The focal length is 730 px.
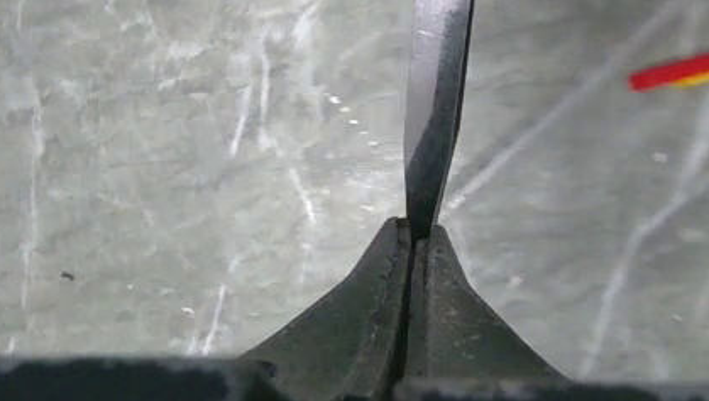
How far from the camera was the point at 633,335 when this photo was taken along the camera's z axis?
0.785 ft

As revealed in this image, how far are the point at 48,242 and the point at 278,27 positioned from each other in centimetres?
11.7

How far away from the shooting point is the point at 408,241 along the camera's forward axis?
0.131 m

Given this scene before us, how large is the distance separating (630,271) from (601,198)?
2.8 centimetres

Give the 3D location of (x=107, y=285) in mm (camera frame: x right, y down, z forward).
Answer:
(-86, 29, 273)

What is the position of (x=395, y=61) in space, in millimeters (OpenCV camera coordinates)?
(13, -42, 219)

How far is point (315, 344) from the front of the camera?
0.286 feet

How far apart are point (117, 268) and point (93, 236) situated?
14 millimetres

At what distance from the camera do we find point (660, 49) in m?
0.200

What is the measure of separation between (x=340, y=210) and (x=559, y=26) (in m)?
0.091

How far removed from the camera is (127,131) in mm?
247

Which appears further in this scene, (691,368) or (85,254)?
(85,254)

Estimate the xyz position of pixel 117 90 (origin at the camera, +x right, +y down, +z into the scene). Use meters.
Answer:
(-0.074, -0.035, 0.242)

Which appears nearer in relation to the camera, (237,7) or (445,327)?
(445,327)

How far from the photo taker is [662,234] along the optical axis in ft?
0.731

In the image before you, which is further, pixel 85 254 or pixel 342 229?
pixel 85 254

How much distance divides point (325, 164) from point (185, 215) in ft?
0.174

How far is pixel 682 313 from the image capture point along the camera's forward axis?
0.763 ft

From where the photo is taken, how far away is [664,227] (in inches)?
8.74

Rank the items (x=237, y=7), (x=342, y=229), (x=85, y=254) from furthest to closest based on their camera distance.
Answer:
(x=85, y=254)
(x=342, y=229)
(x=237, y=7)

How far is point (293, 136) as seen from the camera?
235 mm

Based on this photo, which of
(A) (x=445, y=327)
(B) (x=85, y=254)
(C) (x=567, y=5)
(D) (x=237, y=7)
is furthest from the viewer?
(B) (x=85, y=254)
